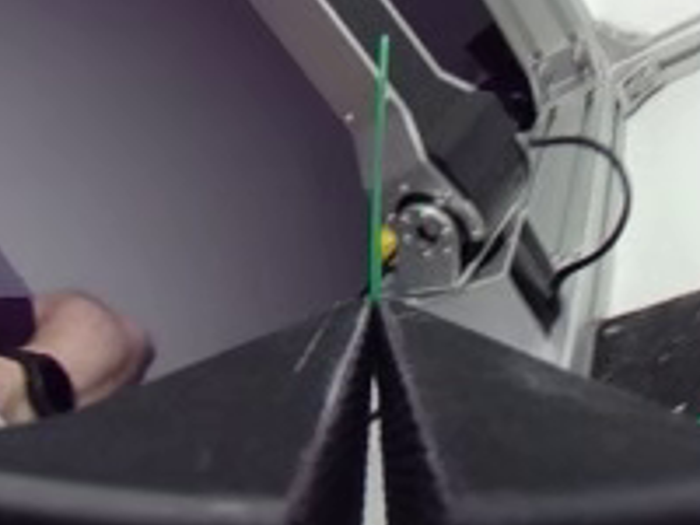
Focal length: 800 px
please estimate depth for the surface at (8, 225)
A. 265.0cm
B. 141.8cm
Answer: B
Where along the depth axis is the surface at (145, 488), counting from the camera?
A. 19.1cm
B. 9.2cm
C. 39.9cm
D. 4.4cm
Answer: D
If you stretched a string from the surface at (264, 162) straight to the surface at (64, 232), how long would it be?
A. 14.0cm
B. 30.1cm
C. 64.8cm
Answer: C
